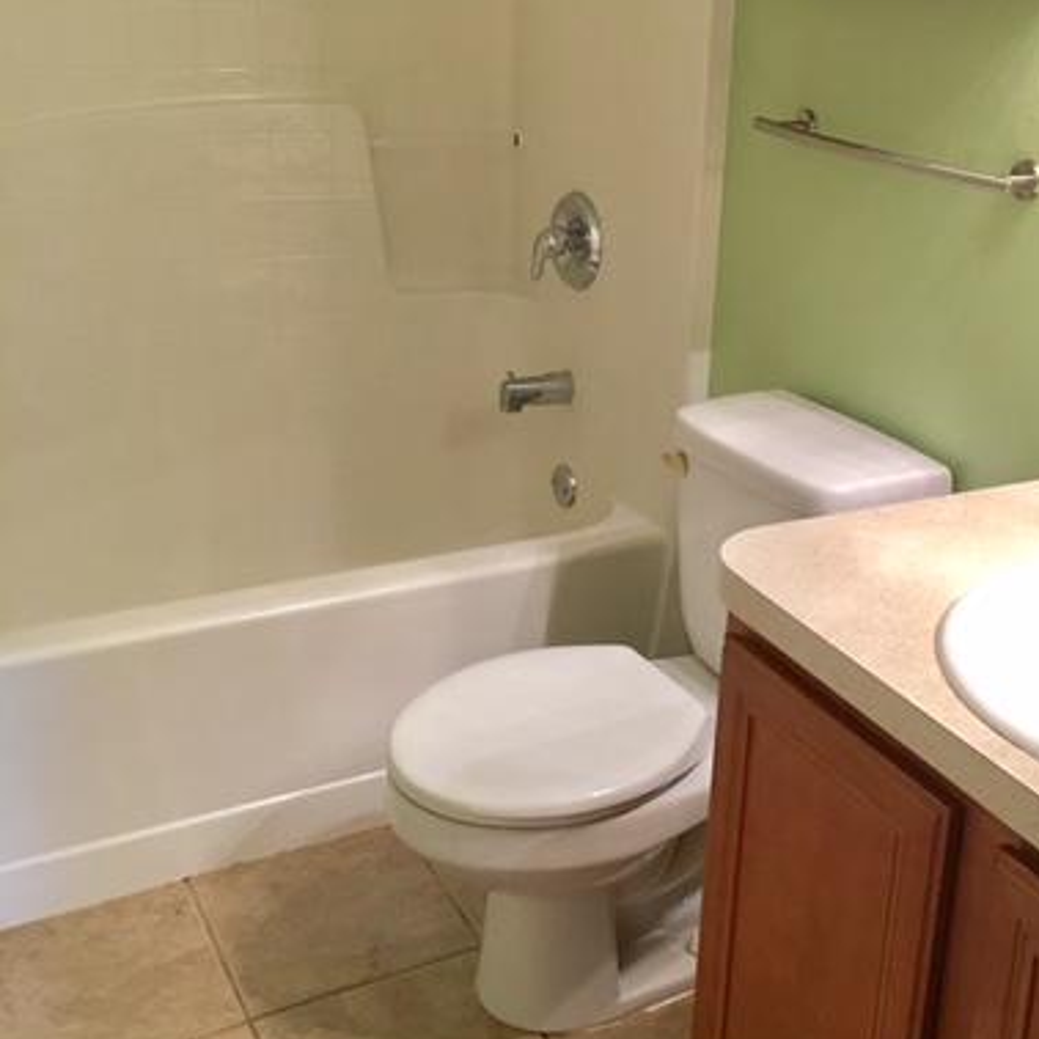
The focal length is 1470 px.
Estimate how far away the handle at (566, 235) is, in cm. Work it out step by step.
Opposite edges: (575, 191), (575, 292)
Physical size ~ 18.5 cm
Size in the image = 292 - 191 = 101 px
Depth = focal length * physical size / size in the image = 1470 * 18.5 / 101 = 269.3 cm
